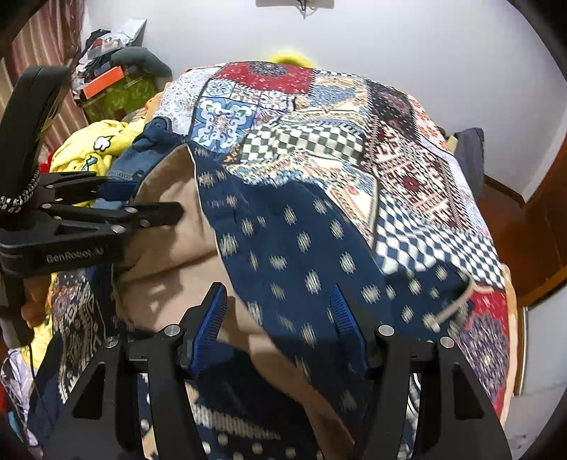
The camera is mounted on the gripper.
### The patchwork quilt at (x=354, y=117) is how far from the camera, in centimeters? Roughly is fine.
That's 33 cm.

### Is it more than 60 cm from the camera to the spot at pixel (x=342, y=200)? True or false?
False

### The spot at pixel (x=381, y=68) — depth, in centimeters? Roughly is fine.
82 cm or so.

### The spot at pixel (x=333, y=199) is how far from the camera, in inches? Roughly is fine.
It's 9 in away.

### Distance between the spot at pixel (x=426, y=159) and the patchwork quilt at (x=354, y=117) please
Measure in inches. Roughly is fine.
Estimated: 7 in.

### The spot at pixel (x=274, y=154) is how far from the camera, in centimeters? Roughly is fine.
The camera is 32 cm from the spot at pixel (x=274, y=154).

